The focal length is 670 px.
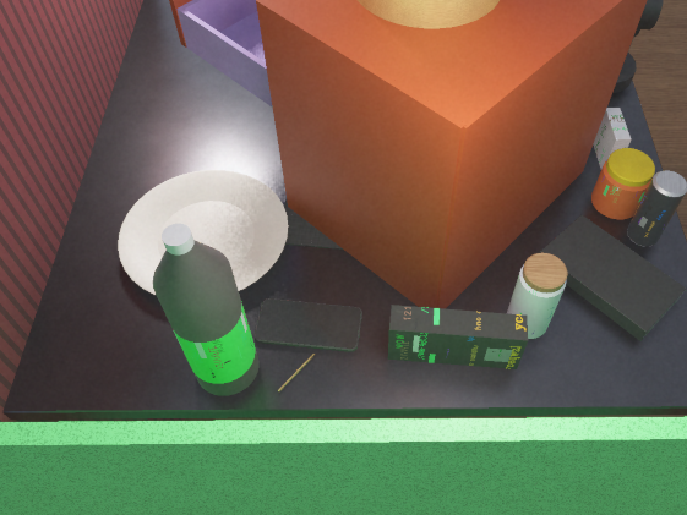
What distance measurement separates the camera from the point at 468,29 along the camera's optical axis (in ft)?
2.568

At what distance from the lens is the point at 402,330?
0.898 m

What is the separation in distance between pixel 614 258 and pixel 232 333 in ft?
1.960

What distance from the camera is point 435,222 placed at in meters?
0.835

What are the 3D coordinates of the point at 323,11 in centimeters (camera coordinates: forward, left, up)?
(80.8, 2.3, 29.5)

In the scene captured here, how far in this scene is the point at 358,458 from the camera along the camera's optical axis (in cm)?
59.7

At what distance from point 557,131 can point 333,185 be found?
0.327 m

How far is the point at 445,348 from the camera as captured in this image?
0.924 m

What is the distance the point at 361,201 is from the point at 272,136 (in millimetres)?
367

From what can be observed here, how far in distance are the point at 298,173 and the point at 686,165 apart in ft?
5.983

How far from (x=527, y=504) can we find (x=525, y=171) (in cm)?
44.3

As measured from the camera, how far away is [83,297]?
105.2cm

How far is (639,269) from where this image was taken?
101.0 cm

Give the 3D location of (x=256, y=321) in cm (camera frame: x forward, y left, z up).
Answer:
(101.7, 12.8, -9.5)

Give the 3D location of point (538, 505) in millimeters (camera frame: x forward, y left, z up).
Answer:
(720, -213, -272)

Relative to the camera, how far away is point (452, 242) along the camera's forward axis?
0.862 m

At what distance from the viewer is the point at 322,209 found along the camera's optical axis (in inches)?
41.33

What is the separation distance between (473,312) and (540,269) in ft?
0.355
